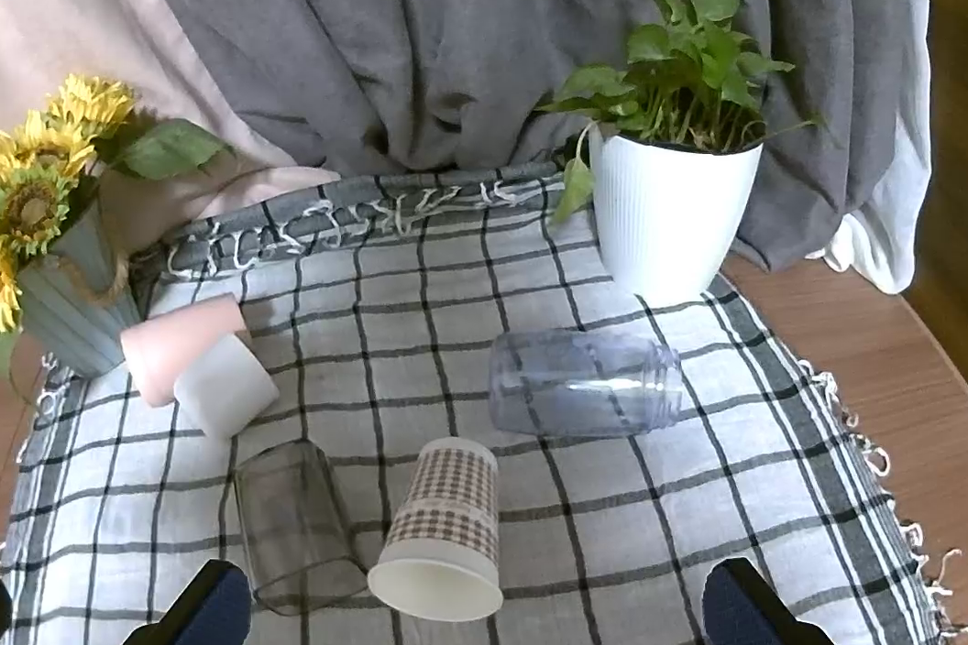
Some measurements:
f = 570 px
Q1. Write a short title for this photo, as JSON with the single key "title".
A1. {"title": "Cups and Plants on a Checked Cloth"}

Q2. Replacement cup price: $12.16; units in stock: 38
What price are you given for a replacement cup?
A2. The replacement cup price is $12.16.

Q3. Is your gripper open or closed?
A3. It is open.

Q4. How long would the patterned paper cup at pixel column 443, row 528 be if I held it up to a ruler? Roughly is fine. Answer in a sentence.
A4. The length of the patterned paper cup at pixel column 443, row 528 is about 11 cm.

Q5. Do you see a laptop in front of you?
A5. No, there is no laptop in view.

